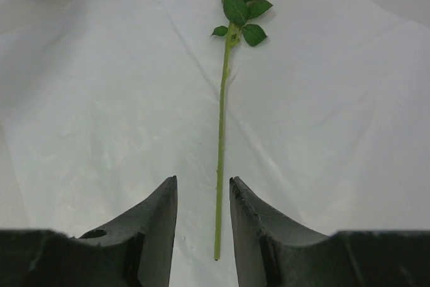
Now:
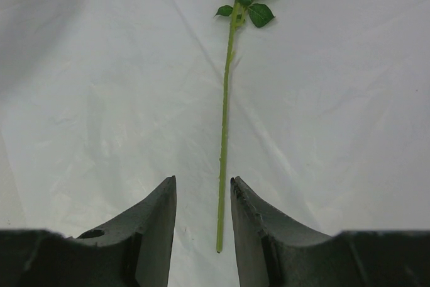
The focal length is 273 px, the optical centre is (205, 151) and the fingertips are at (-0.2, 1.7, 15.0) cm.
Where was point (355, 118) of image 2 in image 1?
[344, 130]
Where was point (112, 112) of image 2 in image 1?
[114, 127]
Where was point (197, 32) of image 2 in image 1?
[194, 51]
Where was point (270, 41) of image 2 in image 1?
[263, 59]
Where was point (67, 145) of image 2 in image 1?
[71, 158]
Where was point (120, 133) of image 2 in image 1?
[122, 146]
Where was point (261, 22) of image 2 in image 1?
[255, 42]
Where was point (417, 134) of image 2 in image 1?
[403, 146]
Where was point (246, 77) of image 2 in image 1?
[241, 93]
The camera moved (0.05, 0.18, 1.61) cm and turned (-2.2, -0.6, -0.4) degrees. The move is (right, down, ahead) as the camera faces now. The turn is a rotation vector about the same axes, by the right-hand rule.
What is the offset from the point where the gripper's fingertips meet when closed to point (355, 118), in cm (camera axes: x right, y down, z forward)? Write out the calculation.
In image 1: (344, 130)
Lens distortion: small
Without the rotation = (344, 130) rotated by (2.2, 0.6, 0.4) degrees = (348, 120)
Disparity in x = 348 - 355 = -7 px, too small to triangulate
Estimated depth ≈ 29.2 cm
Right of the camera ≈ 16.2 cm
Down from the camera ≈ -3.6 cm
From the fingertips = (right, down, depth) - fingertips = (16.2, -3.6, 29.2) - (-0.2, 1.7, 15.0) = (16.4, -5.3, 14.2) cm
Between the fingers? no
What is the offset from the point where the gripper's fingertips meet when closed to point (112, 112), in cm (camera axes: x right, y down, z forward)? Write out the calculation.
In image 1: (114, 127)
Lens distortion: small
Without the rotation = (114, 127) rotated by (2.2, 0.6, 0.4) degrees = (117, 116)
Disparity in x = 117 - 112 = 5 px, too small to triangulate
Estimated depth ≈ 31.1 cm
Right of the camera = (x - centre x) · depth / focal length = (112 - 205) · 31.1 / 273 = -10.6 cm
Down from the camera = (y - centre y) · depth / focal length = (112 - 151) · 31.1 / 273 = -4.4 cm
From the fingertips = (right, down, depth) - fingertips = (-10.6, -4.4, 31.1) - (-0.2, 1.7, 15.0) = (-10.4, -6.1, 16.1) cm
Between the fingers? no
